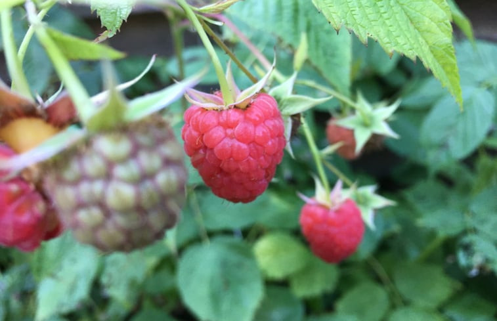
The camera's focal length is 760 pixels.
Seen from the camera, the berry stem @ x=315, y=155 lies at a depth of 7.3 inches.
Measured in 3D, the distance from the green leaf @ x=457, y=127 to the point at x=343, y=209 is 3.1 inches.
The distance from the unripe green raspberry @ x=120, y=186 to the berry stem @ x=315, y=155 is 3.1 inches.
